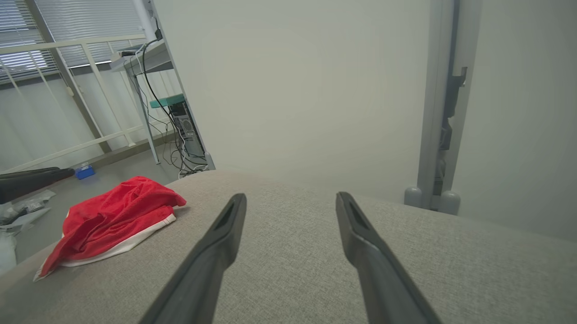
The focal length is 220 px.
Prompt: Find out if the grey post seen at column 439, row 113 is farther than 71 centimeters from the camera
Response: nope

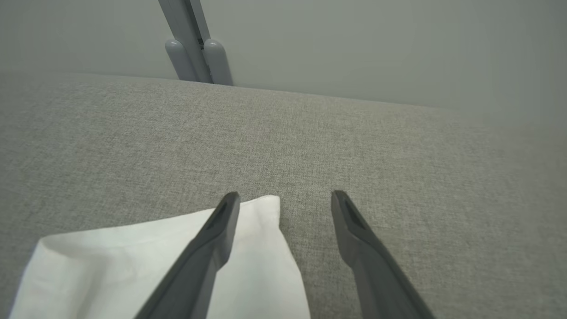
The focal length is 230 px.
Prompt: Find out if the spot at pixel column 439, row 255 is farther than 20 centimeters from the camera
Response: nope

